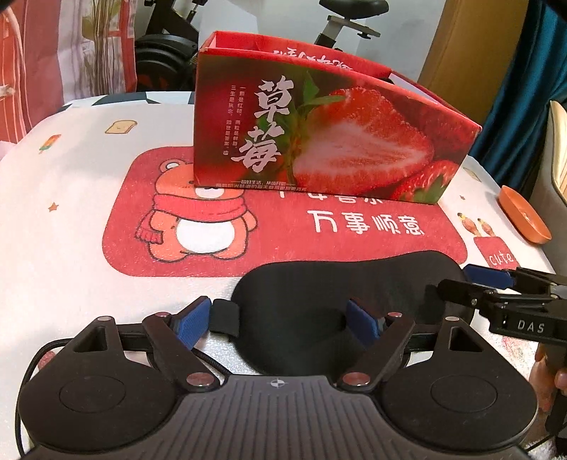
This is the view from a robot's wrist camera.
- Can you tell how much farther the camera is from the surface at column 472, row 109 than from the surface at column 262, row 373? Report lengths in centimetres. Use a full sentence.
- The camera's distance to the surface at column 472, row 109 is greater than its distance to the surface at column 262, row 373 by 49.5 cm.
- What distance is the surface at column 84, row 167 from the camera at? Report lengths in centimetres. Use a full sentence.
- The z-distance from the camera to the surface at column 84, row 167 is 22.7 cm.
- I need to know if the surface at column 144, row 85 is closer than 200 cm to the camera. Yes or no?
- yes
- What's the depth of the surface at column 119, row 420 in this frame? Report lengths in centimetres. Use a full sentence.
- The z-distance from the camera to the surface at column 119, row 420 is 3.8 cm.
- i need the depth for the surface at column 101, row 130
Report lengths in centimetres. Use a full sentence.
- The surface at column 101, row 130 is at a depth of 28.3 cm.
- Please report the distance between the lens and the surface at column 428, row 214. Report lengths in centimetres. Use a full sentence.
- The distance from the camera to the surface at column 428, row 214 is 29.1 cm.
